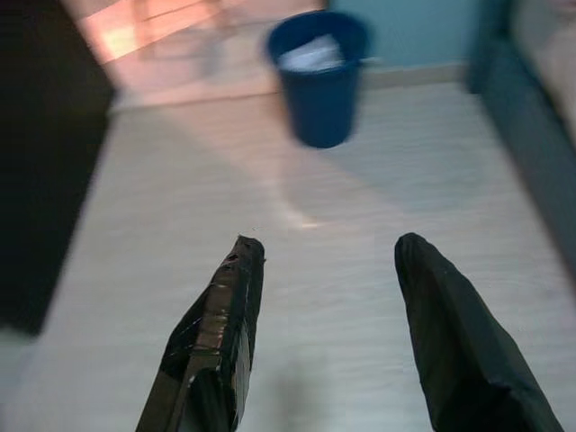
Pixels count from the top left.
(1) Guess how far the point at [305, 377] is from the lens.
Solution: 76.6 cm
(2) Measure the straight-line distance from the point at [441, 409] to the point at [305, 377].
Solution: 75.4 cm
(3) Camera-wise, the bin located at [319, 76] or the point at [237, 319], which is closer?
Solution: the point at [237, 319]
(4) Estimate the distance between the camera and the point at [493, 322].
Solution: 6.9 cm
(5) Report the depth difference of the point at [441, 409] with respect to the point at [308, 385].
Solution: -68.4 cm
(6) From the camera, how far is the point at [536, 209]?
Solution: 89.8 cm
